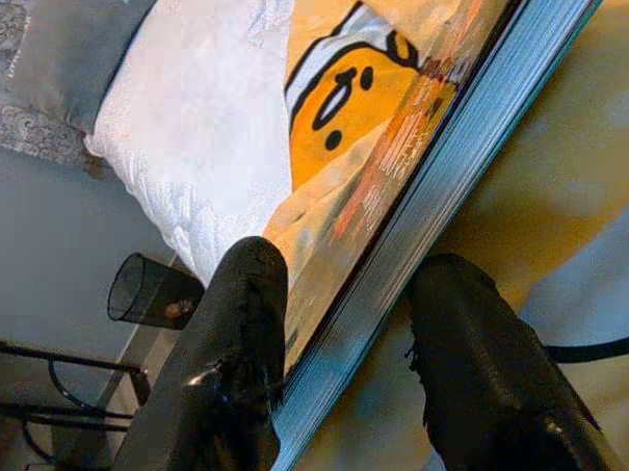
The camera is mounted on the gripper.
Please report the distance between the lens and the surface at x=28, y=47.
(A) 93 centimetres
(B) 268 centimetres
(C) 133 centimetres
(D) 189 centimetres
A
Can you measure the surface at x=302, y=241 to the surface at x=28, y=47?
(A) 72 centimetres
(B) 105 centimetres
B
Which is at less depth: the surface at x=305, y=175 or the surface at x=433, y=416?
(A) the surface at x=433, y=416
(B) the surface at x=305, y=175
A
